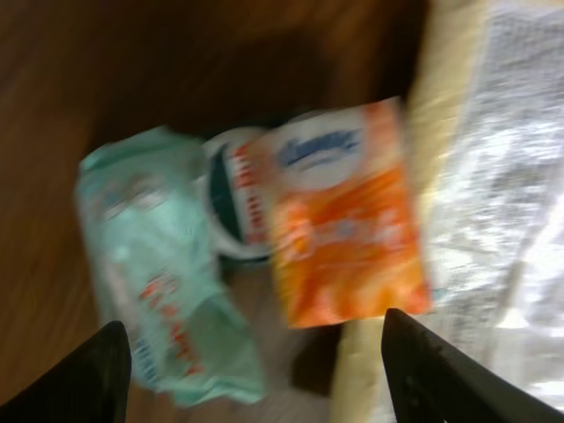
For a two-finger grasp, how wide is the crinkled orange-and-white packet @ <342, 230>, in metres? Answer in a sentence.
The real-world width of the crinkled orange-and-white packet @ <342, 230> is close to 0.048 metres.
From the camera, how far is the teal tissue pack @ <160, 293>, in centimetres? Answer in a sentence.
Measured from the camera, the teal tissue pack @ <160, 293> is 15.5 centimetres away.
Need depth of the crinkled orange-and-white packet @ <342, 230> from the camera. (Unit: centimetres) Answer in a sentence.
Looking through the camera, the crinkled orange-and-white packet @ <342, 230> is about 12.8 centimetres away.
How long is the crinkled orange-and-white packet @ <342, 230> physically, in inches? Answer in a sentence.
Lengthwise, the crinkled orange-and-white packet @ <342, 230> comes in at around 2.8 inches.
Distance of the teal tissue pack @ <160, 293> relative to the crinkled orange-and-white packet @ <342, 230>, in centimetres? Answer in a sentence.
The segment joining the crinkled orange-and-white packet @ <342, 230> and the teal tissue pack @ <160, 293> has a length of 7.7 centimetres.
